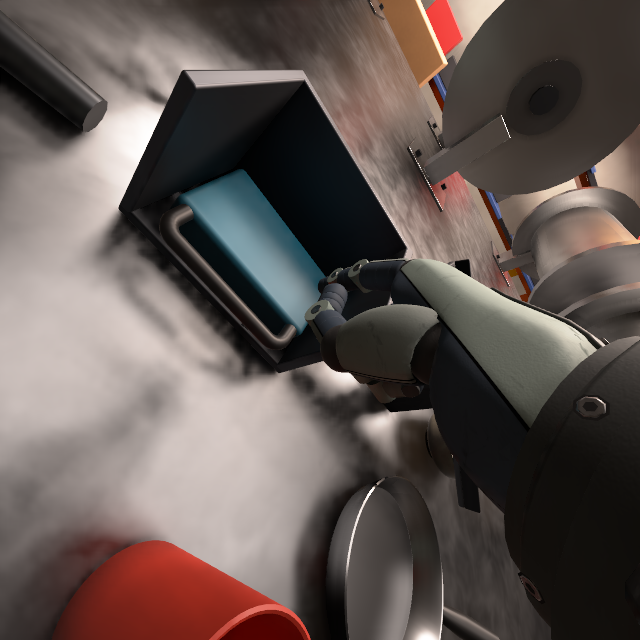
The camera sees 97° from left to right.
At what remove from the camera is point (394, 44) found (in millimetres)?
1455

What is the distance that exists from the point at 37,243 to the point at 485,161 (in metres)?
1.244

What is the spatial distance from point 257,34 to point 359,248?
44.6 centimetres

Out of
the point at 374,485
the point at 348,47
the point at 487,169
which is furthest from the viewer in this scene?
the point at 487,169

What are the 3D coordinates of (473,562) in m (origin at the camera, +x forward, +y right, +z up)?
(0.464, 0.253, -0.400)

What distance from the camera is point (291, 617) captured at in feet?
0.361

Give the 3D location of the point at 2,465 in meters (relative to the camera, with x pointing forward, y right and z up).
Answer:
(0.146, -0.165, -0.076)

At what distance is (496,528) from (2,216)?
0.837 m

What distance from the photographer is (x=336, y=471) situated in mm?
309

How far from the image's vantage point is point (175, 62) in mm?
318

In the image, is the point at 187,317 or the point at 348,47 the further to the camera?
the point at 348,47

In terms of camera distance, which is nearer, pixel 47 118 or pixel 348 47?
pixel 47 118

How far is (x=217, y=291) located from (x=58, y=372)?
0.105 meters

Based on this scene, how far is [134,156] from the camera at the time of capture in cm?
24.9

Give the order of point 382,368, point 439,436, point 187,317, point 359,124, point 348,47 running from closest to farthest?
1. point 382,368
2. point 187,317
3. point 439,436
4. point 359,124
5. point 348,47

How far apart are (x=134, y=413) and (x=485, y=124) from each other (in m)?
1.199

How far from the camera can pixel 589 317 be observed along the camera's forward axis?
0.950 metres

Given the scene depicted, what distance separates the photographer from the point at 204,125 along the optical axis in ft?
0.611

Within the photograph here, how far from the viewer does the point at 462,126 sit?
0.970m

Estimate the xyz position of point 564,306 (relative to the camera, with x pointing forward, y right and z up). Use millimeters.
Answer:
(1216, 1057, 58)

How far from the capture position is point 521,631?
20.25 inches

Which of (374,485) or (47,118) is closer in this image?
(47,118)

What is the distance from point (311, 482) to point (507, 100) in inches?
47.75
